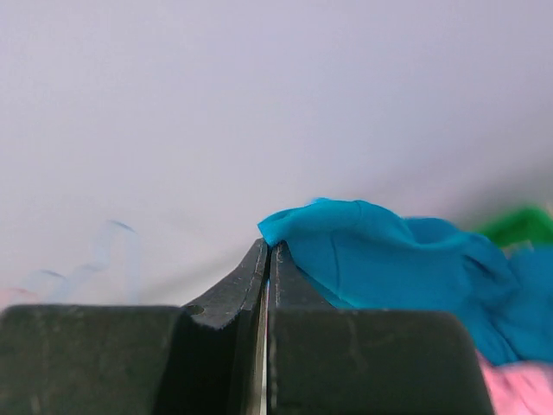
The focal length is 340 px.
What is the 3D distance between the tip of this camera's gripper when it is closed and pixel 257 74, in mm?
245

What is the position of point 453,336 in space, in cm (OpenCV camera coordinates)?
(1.6, 1.3, 3.2)

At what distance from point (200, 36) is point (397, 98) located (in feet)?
0.720

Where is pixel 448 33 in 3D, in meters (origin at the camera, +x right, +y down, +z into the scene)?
(0.162, -0.168, 0.328)

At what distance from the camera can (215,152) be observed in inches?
16.36

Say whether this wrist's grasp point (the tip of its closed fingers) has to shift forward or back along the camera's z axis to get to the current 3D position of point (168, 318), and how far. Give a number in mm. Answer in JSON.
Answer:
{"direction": "back", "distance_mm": 116}

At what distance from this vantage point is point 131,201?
0.469m

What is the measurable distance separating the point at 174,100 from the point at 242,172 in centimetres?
12.9

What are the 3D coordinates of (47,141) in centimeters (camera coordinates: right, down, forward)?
(-26.1, -7.1, 37.2)

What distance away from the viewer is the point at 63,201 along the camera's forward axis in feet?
1.494

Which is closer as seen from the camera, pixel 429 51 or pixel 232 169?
pixel 429 51

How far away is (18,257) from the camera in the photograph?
53.3 centimetres

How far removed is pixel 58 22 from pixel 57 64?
1.59 inches

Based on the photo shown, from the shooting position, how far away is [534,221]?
0.489m

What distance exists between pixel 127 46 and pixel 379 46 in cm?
23.7

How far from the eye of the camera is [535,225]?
1.601 feet

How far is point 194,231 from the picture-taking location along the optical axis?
532 mm

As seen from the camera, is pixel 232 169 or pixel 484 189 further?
pixel 484 189

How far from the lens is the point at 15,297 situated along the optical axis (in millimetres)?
619

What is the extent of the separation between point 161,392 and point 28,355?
0.042 feet

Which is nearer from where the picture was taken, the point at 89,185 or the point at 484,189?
the point at 89,185

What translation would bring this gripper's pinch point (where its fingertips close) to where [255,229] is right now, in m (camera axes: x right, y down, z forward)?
(-0.039, 0.019, 0.392)

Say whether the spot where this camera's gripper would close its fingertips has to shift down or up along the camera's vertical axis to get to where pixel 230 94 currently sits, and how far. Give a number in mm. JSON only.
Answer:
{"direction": "up", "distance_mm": 135}

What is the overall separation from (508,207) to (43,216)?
0.689 metres

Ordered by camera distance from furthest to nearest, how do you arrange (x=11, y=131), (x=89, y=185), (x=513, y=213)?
(x=513, y=213)
(x=89, y=185)
(x=11, y=131)

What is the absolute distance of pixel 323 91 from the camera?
364mm

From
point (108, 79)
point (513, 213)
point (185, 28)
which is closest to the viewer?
point (185, 28)
